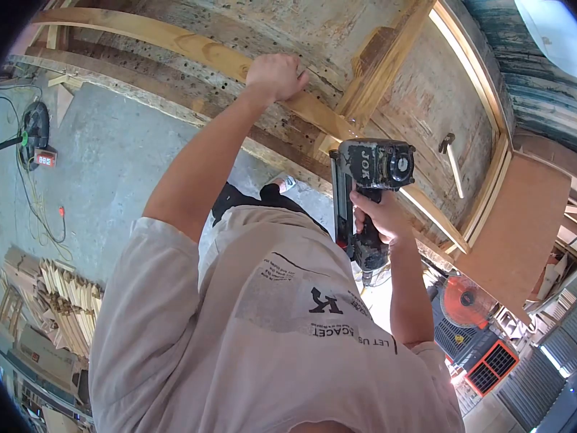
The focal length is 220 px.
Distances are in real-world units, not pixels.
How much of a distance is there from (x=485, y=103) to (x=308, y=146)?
93.0cm

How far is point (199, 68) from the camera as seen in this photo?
1.210ft

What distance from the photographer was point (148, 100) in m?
0.357

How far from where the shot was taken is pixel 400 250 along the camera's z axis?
0.335 m

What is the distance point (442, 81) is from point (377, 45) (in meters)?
0.366

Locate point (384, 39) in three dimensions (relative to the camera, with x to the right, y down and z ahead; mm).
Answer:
(239, -466, 396)

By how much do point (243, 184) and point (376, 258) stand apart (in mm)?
976

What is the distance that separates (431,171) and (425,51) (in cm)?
45.1

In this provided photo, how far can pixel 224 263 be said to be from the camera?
0.261m

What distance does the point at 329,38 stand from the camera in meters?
0.412

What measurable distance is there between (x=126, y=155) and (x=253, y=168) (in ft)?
2.481

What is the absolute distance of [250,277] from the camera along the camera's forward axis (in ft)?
0.817

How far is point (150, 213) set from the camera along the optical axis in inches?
7.68

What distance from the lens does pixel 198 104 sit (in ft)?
1.210

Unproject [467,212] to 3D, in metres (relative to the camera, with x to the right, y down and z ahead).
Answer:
(0.924, -0.030, 0.872)

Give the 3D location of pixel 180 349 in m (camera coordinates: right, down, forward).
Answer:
(-0.093, 0.109, 0.144)

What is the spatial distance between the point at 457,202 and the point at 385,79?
0.747 metres

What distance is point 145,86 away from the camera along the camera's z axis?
12.00 inches
